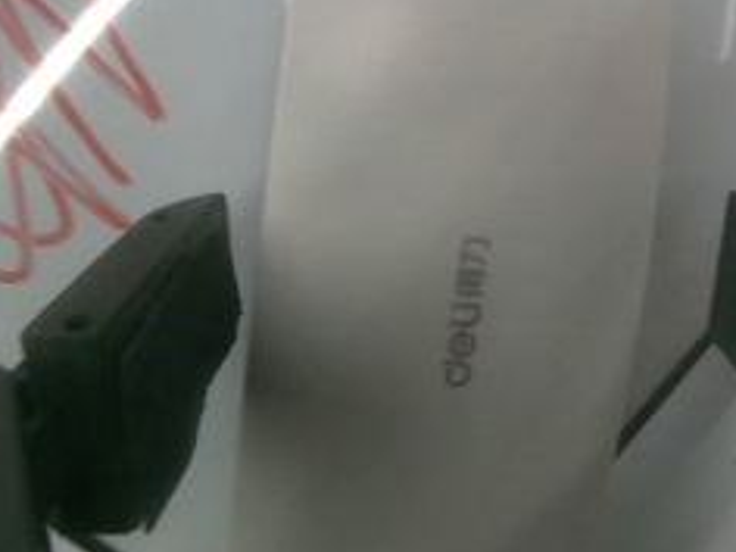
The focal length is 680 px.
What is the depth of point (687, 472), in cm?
15.8
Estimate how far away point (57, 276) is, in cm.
11.4
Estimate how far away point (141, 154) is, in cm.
11.4
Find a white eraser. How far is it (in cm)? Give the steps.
Location: (469, 110)
Edge pixels: (265, 205), (646, 248)
Size in pixels = sqrt((646 - 265)^2 + (248 - 205)^2) = 383 px
Physical size ≈ 5.0 cm
Distance from the camera = focal length * physical size / size in pixels = 680 * 5.0 / 383 = 8.9 cm
